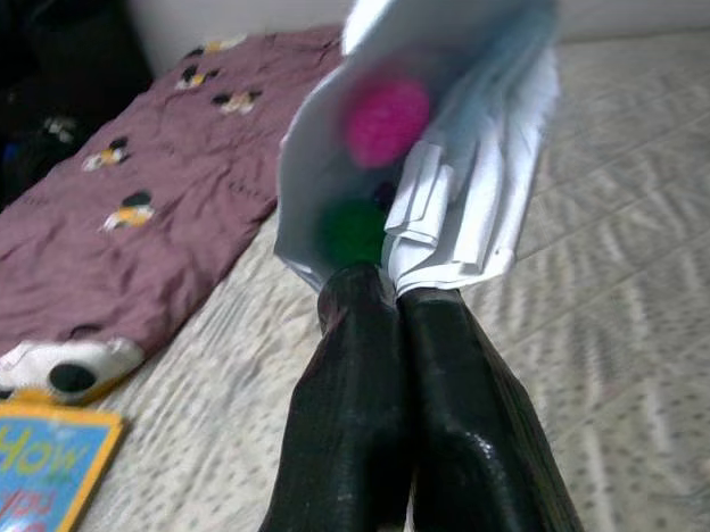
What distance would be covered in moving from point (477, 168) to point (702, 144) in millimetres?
832

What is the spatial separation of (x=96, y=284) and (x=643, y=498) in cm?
68.9

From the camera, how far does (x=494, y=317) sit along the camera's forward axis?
52.8 cm

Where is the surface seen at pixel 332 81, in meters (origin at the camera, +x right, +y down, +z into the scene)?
(-0.004, -0.035, 0.088)

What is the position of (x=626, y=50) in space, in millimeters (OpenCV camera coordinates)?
(608, -483, 1039)

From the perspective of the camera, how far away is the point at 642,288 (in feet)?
1.724

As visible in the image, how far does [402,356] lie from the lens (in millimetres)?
67

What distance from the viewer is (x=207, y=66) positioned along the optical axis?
4.255 ft

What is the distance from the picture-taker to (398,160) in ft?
0.335

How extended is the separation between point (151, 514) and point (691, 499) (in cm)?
45.2

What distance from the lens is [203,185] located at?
0.849 meters

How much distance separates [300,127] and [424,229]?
1.25 inches

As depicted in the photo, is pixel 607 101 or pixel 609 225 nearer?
pixel 609 225

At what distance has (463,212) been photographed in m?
0.092

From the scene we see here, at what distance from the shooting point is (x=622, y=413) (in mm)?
419

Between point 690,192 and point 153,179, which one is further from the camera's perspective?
point 153,179

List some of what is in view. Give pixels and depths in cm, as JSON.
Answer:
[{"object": "crumpled white wrapper", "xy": [448, 155], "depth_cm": 9.7}]

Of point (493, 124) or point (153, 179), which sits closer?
point (493, 124)
